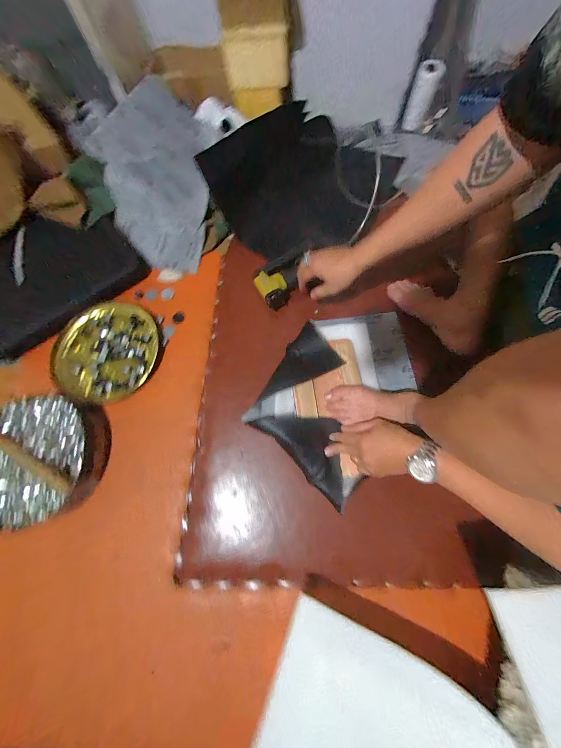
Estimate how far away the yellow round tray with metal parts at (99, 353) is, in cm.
61.1
